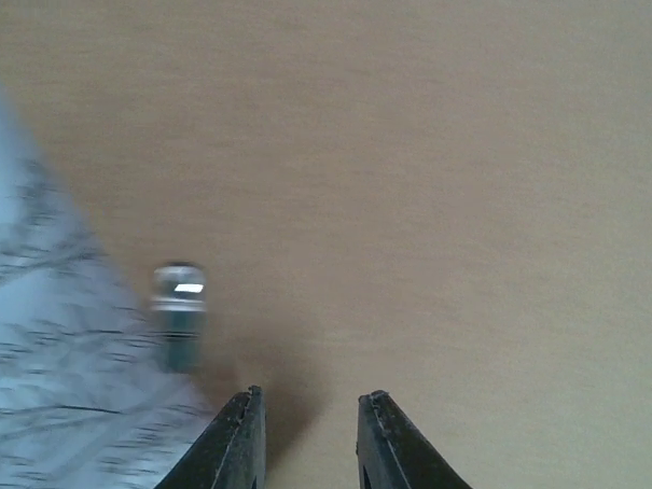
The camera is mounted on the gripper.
Prompt: What's the distance between pixel (50,96) and pixel (156,54) (cm)?
Response: 3 centimetres

Prompt: What distance is pixel (156,54) from the camera at (cm)?
Response: 13 centimetres

Prompt: What depth does the camera see pixel (331,308) at (cm)?
Response: 14 centimetres

Prompt: For this image, determine the depth of pixel (295,456). Report lengths in cm.
Response: 13 centimetres

Prompt: Is it pixel (414,317) or pixel (50,96) that's farther from the camera?
Response: pixel (414,317)

Prompt: Find which of pixel (355,39) and pixel (41,394) lies farther from the camera.
Response: pixel (355,39)

